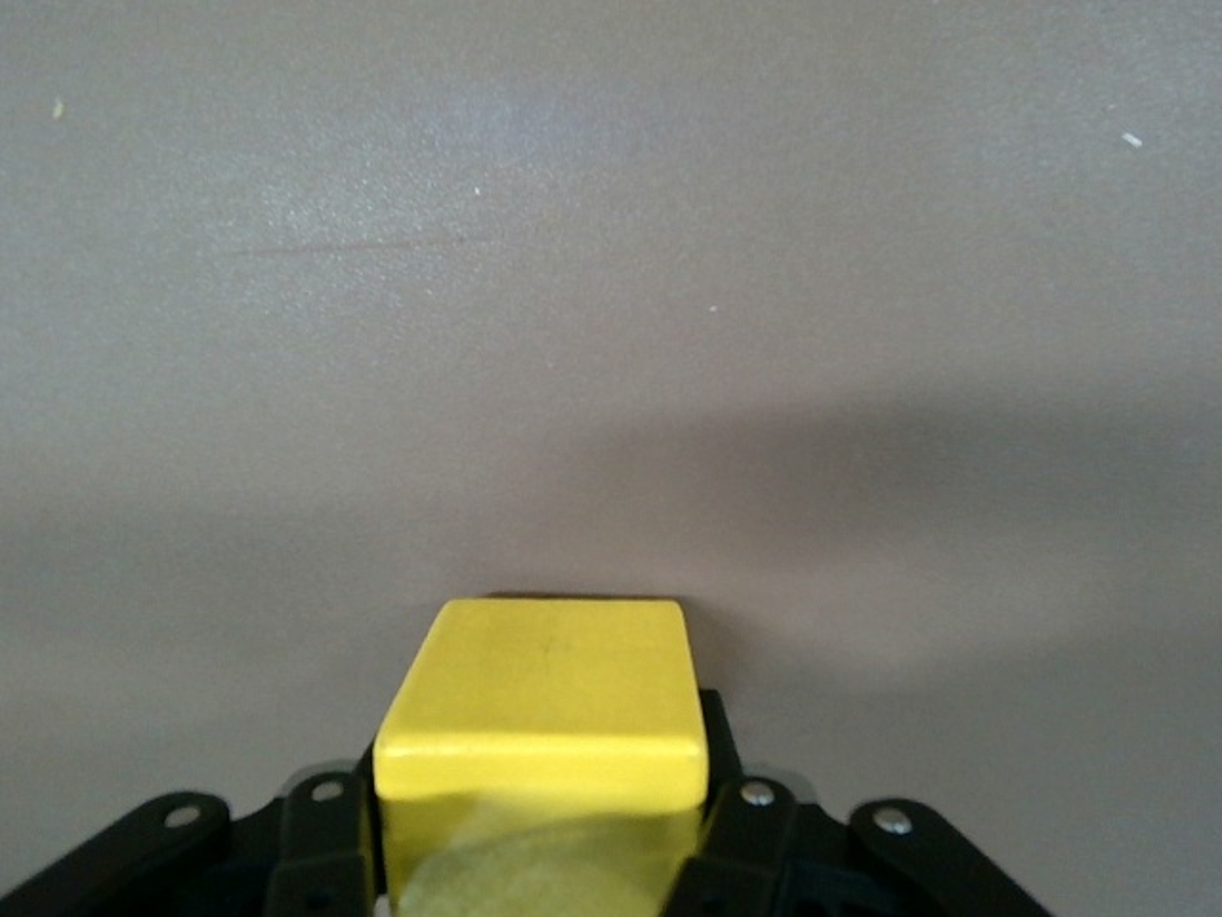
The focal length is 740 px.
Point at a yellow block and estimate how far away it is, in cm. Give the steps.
Pixel: (541, 734)
Opposite edges: (375, 758), (705, 758)
Apparent span = 705 - 375 = 330 px
True span: about 4.9 cm
Distance from the camera = focal length * true span / apparent span = 740 * 4.9 / 330 = 11.0 cm
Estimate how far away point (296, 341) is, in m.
0.16
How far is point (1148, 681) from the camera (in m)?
0.15
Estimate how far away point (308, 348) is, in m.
0.16
